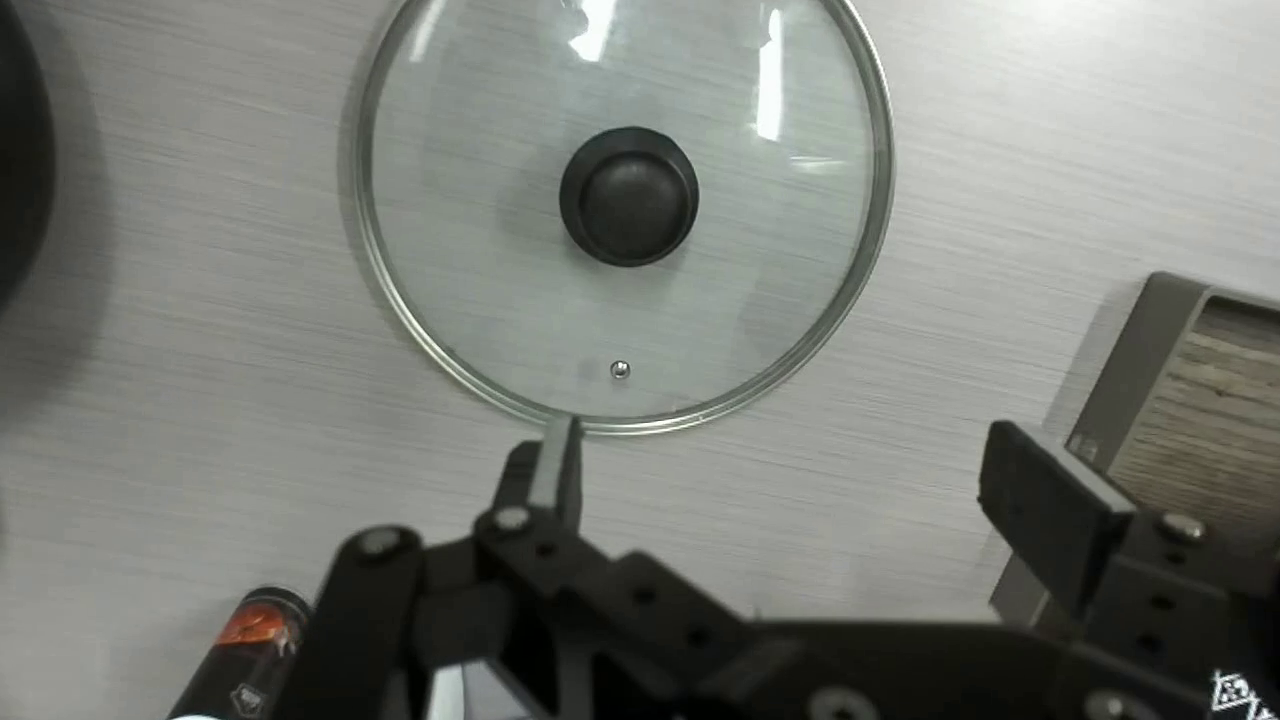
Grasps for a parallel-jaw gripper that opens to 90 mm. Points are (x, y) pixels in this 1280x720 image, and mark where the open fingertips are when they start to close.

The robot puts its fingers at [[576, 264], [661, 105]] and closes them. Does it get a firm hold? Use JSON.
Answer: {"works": true}

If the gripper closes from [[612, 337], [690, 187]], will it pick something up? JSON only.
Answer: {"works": false, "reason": "finger_hits_object"}

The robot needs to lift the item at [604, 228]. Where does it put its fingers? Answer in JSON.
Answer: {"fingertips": [[538, 219], [712, 163]]}

